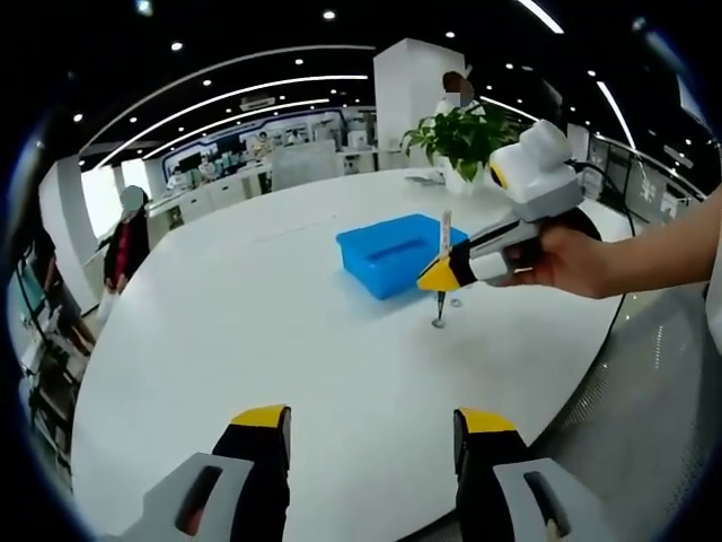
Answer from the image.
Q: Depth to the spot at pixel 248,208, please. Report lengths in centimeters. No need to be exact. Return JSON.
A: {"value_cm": 77}
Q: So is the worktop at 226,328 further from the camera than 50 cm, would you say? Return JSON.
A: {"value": false}
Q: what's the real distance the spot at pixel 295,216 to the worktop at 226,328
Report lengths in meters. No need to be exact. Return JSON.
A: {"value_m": 0.43}
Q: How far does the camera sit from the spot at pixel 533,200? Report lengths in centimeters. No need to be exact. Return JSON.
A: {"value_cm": 14}
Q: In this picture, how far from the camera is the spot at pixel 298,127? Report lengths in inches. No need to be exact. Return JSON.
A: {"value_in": 166}
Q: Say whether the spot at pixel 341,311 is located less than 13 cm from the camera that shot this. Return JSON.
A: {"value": false}
